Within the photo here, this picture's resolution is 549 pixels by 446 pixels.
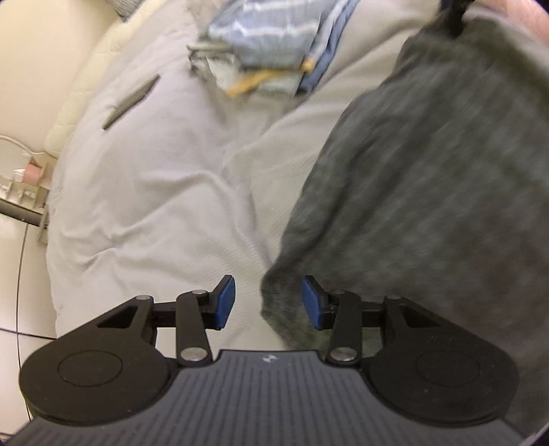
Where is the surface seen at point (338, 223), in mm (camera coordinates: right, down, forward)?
(45, 2, 166)

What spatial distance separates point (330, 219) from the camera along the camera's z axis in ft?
0.556

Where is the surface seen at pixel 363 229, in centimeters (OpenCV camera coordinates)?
(6.0, 0.6, 15.6)

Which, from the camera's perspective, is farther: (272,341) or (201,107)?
(201,107)

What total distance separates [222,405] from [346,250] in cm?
13.3

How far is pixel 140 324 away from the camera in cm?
7.1

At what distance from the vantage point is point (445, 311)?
109mm

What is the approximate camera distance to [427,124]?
0.452 feet

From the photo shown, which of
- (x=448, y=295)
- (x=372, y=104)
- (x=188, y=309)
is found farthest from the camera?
(x=372, y=104)

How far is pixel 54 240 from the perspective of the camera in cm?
62.9

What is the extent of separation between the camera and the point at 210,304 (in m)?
0.100

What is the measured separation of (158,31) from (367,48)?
0.680 meters

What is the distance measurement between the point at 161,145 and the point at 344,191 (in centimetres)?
28.0

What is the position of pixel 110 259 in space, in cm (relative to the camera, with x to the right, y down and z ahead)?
(-29.3, 7.2, 39.6)

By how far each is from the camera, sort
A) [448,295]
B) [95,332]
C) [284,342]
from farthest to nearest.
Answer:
[284,342]
[448,295]
[95,332]

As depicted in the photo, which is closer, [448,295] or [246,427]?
[246,427]

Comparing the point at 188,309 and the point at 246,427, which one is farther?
the point at 188,309

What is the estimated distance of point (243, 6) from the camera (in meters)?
0.283

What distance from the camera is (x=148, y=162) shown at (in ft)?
1.112

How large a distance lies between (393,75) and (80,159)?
0.620 m

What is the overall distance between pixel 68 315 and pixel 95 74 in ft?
3.117

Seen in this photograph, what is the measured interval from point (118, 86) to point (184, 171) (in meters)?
0.444

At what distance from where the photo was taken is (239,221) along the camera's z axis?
0.265 meters
